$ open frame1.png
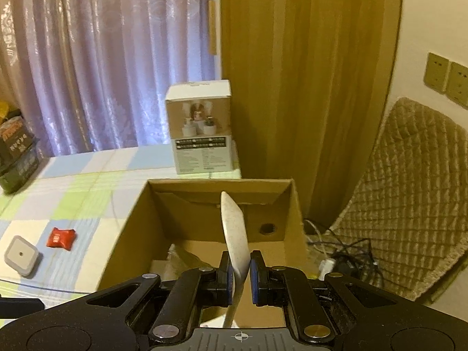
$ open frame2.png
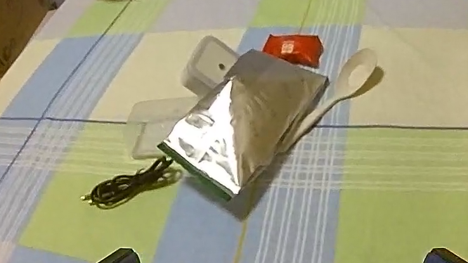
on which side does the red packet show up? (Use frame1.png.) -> left
